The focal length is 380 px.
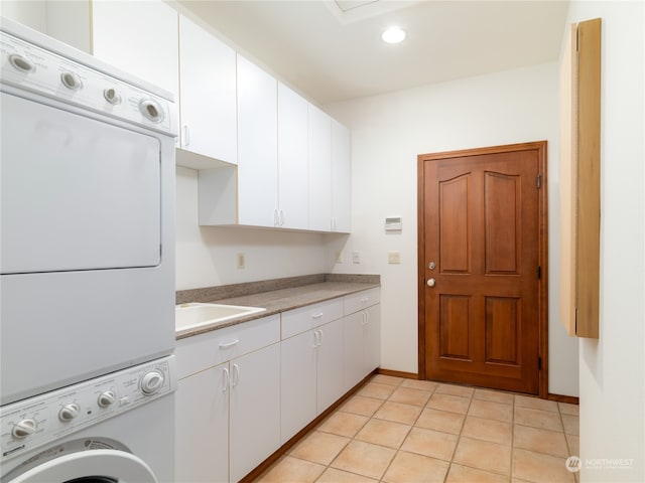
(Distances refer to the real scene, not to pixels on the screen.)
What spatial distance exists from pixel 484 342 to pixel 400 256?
1003 millimetres

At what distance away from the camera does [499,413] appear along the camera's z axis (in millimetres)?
2750

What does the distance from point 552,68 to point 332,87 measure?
1.75m

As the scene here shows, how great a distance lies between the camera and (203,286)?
2.36 metres

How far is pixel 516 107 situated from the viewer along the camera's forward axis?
3088 mm

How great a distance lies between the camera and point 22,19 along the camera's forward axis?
152cm

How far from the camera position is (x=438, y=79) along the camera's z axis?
10.8ft

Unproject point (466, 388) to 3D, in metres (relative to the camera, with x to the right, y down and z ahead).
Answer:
(1.21, 1.24, 3.22)

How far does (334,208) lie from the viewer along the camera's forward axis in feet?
11.0

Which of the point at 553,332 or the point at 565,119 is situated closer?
the point at 565,119

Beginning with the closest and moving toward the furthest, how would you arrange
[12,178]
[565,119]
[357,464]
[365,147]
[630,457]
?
[12,178]
[630,457]
[565,119]
[357,464]
[365,147]

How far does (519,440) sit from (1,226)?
109 inches

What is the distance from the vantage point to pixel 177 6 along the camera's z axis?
2211 mm

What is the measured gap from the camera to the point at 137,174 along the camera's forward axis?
104 centimetres

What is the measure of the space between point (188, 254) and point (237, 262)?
457mm

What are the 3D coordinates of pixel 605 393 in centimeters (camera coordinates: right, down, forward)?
(93, 50, 126)

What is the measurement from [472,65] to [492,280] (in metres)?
1.73

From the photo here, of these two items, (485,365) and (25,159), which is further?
(485,365)

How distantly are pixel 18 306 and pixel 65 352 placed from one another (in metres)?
0.15

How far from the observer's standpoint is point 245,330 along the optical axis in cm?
185

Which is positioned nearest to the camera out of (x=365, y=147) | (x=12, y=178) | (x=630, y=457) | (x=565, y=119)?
(x=12, y=178)

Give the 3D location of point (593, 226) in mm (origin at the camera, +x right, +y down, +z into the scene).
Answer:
(937, -51, 1323)

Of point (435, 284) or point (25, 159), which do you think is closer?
point (25, 159)
